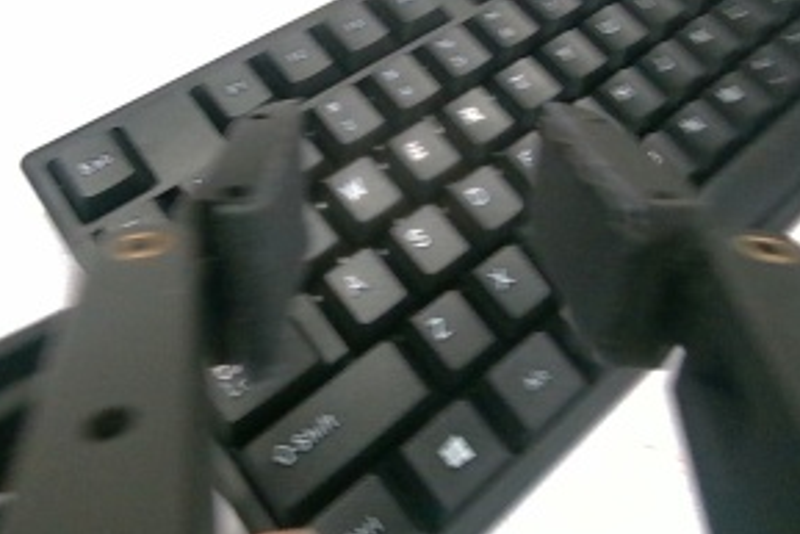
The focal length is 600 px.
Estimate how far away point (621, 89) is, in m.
0.167
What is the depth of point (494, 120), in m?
0.156
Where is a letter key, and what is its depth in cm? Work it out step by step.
Position in the image: (422, 136)
Edges: (410, 127), (439, 174)
Size in pixels = √((439 - 410)² + (174 - 127)²) = 55 px
Real size ≈ 1.4 cm
Depth = focal length × real size / size in pixels = 600 × 1.4 / 55 = 15.3 cm
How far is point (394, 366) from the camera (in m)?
0.127
